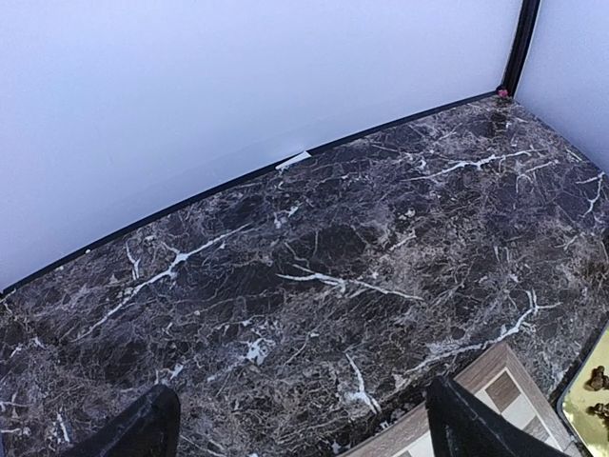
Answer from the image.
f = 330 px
- I'd like the distance from the camera to the spot at (541, 158).
A: 469 mm
B: 221 mm
- A
- How far away does the spot at (351, 429) sit from the point where this was shot?
A: 390 mm
B: 269 mm
- B
- Estimate the distance from the camera to the spot at (373, 45).
A: 439 mm
B: 205 mm
- A
